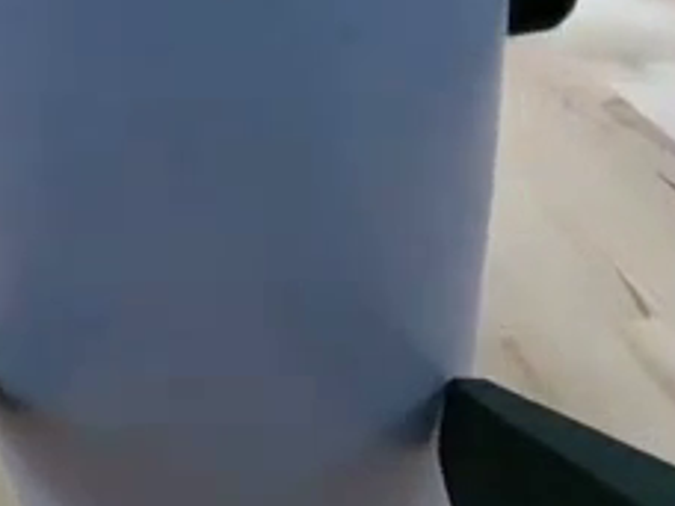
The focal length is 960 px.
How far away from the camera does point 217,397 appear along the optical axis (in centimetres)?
9.3

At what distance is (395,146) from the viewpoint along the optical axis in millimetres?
87

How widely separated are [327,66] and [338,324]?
0.026 meters

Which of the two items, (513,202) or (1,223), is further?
(513,202)

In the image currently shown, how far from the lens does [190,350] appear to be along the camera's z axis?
0.089 meters

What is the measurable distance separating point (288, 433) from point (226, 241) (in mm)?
25

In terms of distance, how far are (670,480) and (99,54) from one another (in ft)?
0.189

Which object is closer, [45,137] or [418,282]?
[45,137]

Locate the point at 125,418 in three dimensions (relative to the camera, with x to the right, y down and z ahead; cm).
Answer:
(-2.1, 1.7, 9.4)

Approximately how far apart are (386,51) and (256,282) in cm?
2.2

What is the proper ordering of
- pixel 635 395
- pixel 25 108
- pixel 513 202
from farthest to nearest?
1. pixel 513 202
2. pixel 635 395
3. pixel 25 108

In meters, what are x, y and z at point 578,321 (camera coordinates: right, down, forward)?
(0.055, 0.016, 0.245)

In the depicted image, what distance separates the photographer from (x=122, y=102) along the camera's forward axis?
0.240 ft

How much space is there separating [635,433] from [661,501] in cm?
13.5

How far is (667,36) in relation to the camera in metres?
0.395

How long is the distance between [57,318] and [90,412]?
13 millimetres

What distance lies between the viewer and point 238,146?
0.078 metres

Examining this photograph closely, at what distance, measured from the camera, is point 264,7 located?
72 millimetres

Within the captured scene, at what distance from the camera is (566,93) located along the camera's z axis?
35.9 centimetres

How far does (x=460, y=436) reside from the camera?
4.23 inches

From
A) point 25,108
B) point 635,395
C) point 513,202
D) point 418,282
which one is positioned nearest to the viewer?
point 25,108

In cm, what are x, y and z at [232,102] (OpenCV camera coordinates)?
(-0.8, -1.2, 7.5)

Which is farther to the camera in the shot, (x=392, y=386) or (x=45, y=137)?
(x=392, y=386)
